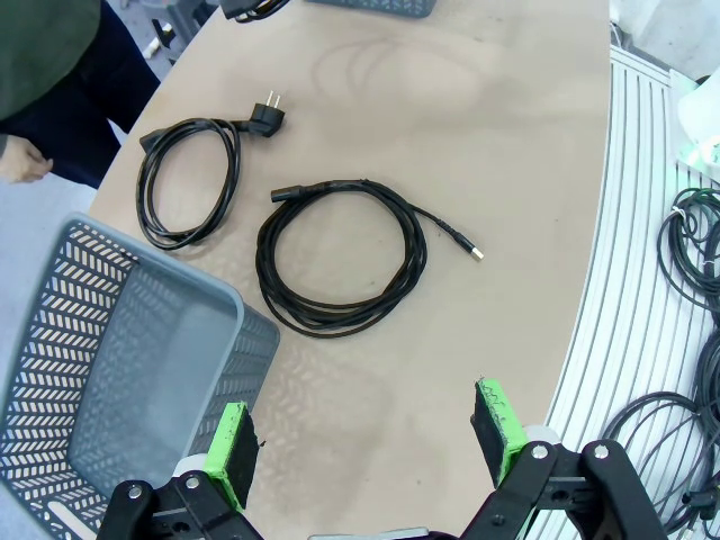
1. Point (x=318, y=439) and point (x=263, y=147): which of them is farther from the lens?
Point (x=263, y=147)
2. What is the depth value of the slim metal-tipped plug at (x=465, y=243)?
~391 millimetres
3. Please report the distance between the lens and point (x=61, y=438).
~367 millimetres
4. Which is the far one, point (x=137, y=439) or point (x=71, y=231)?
Point (x=137, y=439)
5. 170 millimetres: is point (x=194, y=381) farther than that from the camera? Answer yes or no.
Yes
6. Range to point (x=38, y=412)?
~327 millimetres
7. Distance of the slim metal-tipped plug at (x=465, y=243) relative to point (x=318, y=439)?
~238 millimetres
